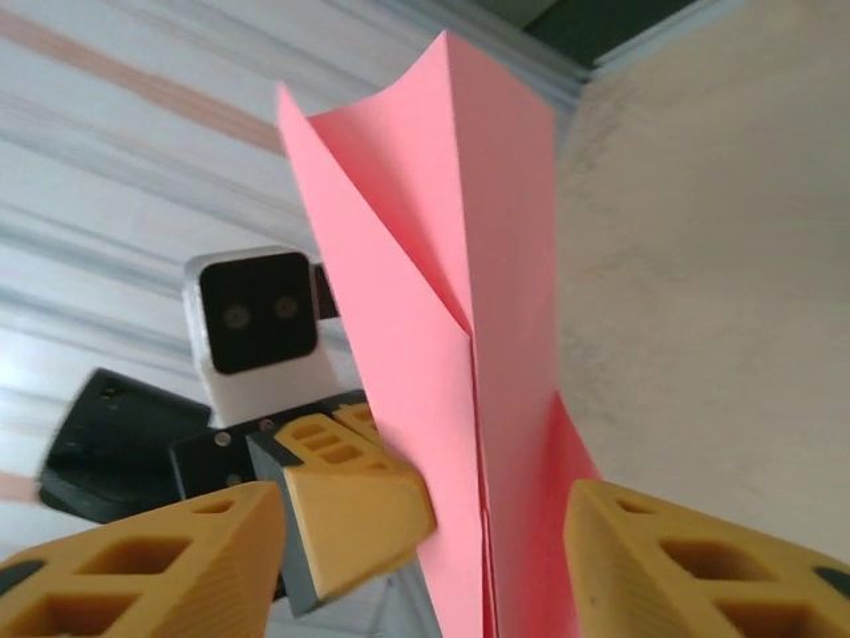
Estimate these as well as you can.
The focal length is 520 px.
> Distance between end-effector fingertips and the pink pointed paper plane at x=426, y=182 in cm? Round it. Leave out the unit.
6
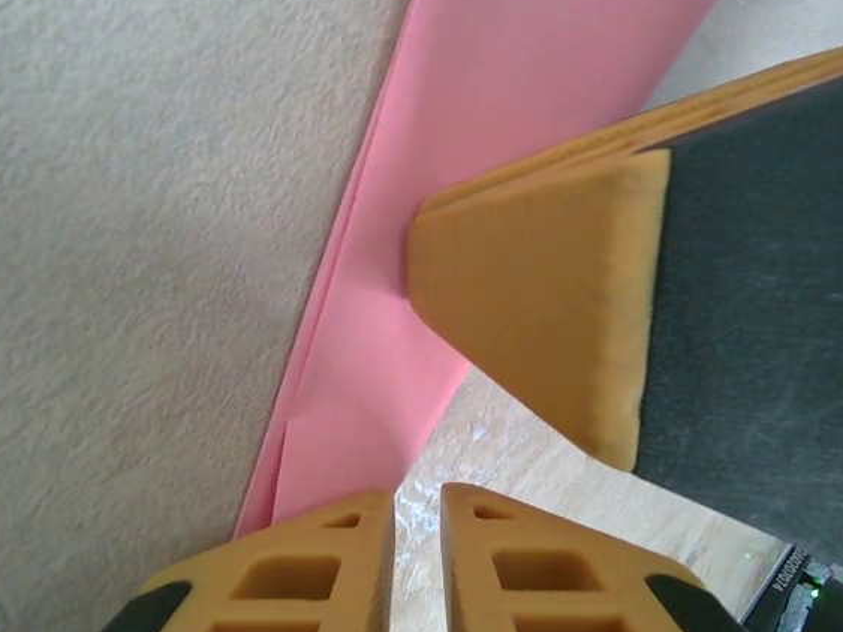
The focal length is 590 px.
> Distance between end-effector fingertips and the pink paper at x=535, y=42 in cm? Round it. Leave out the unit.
8
